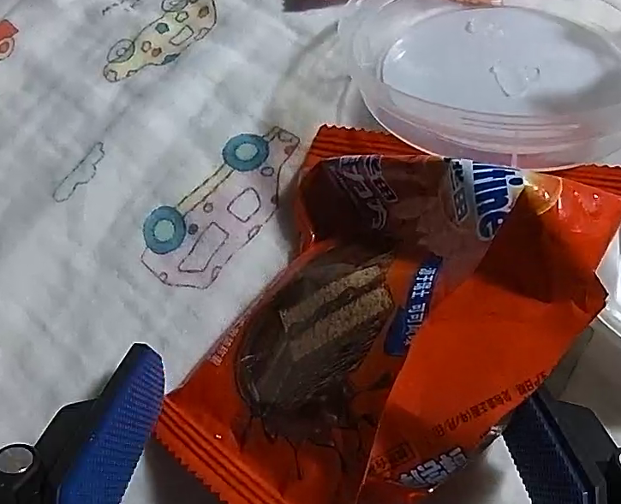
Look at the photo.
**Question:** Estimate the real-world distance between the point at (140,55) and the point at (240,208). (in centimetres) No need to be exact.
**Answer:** 7cm

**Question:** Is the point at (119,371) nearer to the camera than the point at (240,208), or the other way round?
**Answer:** the point at (119,371)

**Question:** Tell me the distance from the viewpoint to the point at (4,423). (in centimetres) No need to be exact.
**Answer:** 12cm

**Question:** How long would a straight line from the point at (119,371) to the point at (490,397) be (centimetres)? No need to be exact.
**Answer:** 7cm

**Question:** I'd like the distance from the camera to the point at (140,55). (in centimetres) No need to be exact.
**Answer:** 16cm

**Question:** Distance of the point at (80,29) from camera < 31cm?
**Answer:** yes

